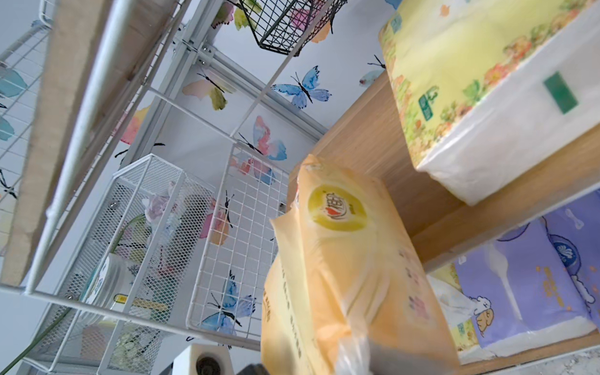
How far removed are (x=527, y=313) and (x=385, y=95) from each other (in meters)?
0.23

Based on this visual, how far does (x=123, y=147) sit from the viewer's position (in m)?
0.65

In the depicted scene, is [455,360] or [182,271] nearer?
[455,360]

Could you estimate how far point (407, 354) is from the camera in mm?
84

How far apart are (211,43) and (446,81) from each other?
27.49 inches

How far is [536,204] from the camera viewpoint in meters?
0.13

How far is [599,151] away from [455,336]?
269 mm

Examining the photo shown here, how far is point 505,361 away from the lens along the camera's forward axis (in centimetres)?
30.4

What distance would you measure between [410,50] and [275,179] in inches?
25.48

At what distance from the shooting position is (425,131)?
131mm

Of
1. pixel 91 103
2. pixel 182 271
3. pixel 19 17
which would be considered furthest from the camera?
pixel 19 17

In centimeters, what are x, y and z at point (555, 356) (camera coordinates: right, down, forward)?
(25.8, 15.9, 27.5)

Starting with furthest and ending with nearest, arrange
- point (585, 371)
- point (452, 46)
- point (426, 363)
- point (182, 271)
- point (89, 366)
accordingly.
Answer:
point (182, 271) → point (89, 366) → point (585, 371) → point (452, 46) → point (426, 363)

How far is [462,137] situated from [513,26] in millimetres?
39

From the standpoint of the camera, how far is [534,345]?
272mm

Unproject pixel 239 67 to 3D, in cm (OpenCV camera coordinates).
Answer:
(-12.4, -24.6, 77.8)

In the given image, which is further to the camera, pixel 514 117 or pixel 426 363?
pixel 514 117

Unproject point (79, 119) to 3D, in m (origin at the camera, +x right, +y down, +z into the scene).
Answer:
(-0.066, -0.019, 0.114)

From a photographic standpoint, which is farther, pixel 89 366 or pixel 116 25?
pixel 89 366

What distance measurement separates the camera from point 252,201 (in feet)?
2.49

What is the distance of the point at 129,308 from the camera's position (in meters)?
0.43

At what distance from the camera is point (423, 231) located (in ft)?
0.57

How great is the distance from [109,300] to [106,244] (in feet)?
0.47
